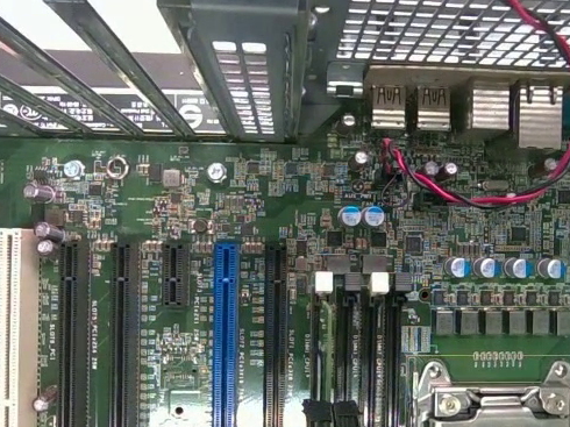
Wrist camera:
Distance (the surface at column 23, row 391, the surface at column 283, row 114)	6 inches
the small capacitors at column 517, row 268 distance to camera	7 inches
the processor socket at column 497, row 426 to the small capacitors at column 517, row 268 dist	3 inches
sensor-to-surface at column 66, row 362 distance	7 inches
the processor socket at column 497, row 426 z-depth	7 inches
